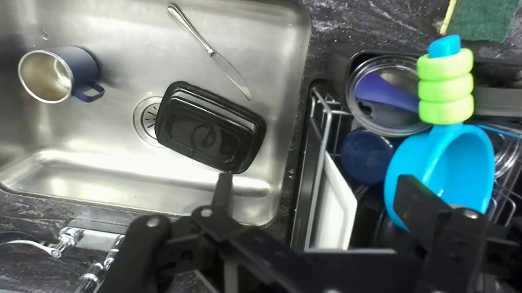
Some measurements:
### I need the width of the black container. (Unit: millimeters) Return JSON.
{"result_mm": 142}

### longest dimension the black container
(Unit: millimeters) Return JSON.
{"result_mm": 212}

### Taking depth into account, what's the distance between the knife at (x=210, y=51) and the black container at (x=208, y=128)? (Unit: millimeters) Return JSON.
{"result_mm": 146}

